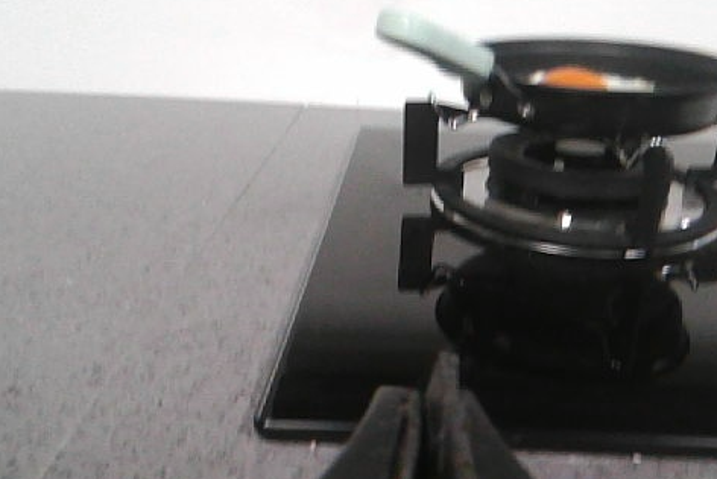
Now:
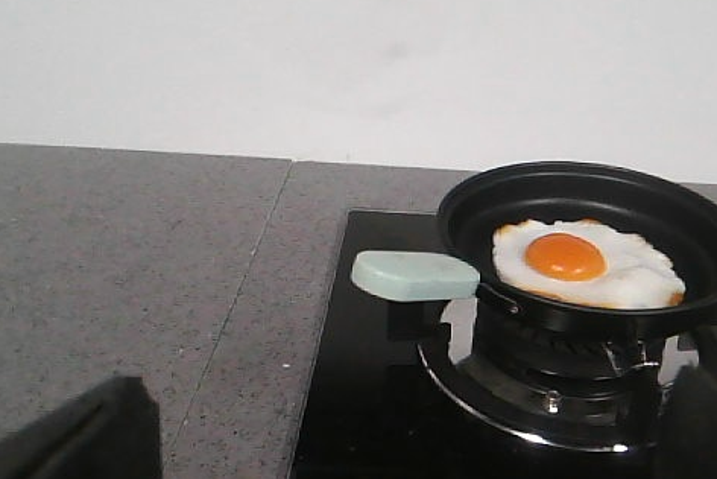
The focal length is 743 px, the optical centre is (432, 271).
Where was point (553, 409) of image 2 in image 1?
[565, 225]
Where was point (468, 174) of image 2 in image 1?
hidden
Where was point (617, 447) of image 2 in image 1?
[628, 253]
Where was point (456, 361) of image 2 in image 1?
[470, 200]
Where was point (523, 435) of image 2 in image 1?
[538, 246]
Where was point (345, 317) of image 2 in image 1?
[360, 184]
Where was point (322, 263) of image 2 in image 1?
[336, 158]
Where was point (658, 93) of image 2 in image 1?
[652, 30]
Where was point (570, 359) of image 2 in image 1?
[580, 180]
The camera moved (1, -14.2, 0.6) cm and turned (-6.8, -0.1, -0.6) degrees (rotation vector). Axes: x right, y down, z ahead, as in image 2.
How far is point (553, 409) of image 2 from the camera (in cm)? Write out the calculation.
Same point in image 1: (565, 225)
Lens distortion: small
Corrected for the turn = (565, 225) rotated by (6.8, 0.1, 0.6) degrees = (569, 137)
Shift in y = 137 − 409 = -272 px
Pixels from centre = 137 − 271 = -134 px
Depth = (focal length × move down − pixels from centre × move ahead) / shift = (743 × (-14.2) − (-134) × 0.6) / (-272) = (-10550.6 − (-80.4)) / (-272) = -10470.2 / (-272) = 38.5 cm
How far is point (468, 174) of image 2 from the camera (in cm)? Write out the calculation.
Same point in image 1: hidden, so can't triangulate
Depth by eye ≈ 67.4 cm
